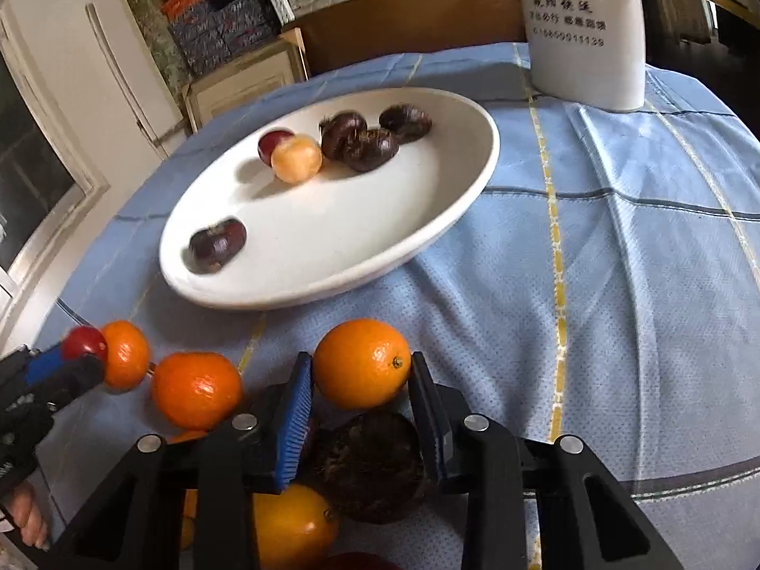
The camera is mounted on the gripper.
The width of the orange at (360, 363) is 1.4 in.
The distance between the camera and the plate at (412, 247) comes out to 5.2 in.
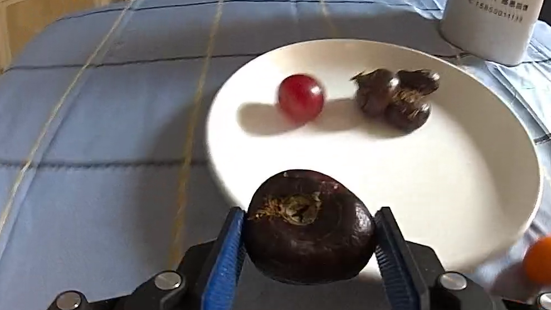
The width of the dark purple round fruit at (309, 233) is 1.8 in.
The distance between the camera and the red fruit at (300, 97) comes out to 10.4 in.
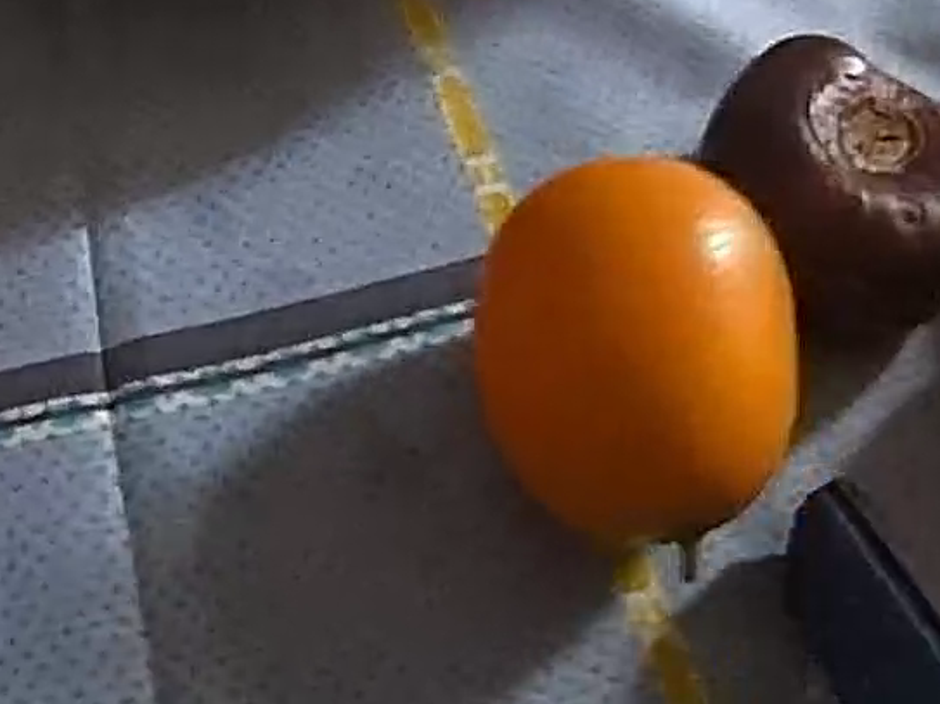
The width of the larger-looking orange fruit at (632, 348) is 1.3 in.
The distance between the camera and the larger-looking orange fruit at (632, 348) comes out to 3.7 in.
